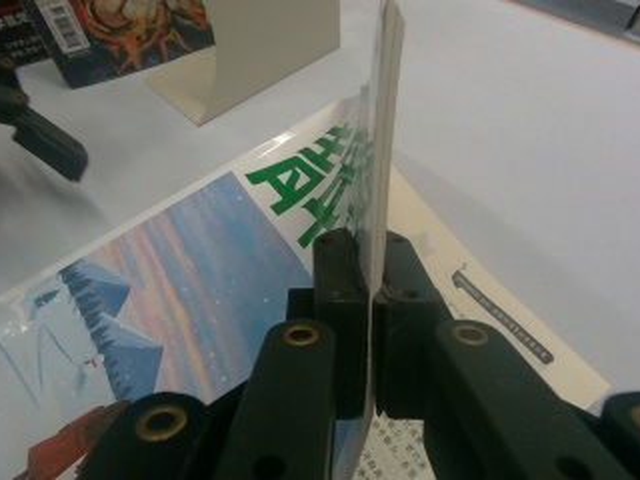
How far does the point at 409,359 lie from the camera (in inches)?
3.05

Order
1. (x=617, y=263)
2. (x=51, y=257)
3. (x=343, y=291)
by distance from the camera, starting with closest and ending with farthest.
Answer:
(x=343, y=291), (x=617, y=263), (x=51, y=257)

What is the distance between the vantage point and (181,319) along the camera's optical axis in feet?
0.705

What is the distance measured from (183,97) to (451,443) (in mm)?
312

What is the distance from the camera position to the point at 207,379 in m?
0.196

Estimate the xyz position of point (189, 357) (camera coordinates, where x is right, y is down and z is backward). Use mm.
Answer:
(-61, 55, -203)

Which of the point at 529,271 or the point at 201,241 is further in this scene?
the point at 201,241

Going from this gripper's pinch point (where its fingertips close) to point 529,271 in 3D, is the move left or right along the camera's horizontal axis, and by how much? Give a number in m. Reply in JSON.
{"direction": "right", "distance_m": 0.097}

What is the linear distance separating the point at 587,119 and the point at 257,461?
1.028 feet

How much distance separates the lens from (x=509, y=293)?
8.38 inches

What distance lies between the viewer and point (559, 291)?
0.694 ft

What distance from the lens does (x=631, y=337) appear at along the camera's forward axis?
0.196 m

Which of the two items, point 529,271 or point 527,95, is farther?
point 527,95

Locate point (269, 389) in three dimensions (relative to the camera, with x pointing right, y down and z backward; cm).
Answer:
(-0.7, 2.0, -6.0)

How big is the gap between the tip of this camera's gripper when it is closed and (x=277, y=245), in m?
0.129

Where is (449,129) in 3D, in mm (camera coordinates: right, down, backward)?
(84, -73, -284)

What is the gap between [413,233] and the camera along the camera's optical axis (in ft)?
0.779

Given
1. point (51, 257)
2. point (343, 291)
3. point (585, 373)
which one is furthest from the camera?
point (51, 257)

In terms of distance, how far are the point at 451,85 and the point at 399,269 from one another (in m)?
0.262

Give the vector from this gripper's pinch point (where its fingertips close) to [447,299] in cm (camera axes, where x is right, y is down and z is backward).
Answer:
(5.3, 2.3, -10.0)

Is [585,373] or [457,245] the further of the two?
[457,245]

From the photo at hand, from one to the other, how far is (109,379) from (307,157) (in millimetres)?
165

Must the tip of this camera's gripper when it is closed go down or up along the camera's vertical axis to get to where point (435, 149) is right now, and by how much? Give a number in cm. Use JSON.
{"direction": "up", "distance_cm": 6.4}

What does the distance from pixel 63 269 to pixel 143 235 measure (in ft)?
0.149

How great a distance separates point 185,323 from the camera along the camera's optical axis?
0.213m

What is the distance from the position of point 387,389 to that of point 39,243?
0.244 meters

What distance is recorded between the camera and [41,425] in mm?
189
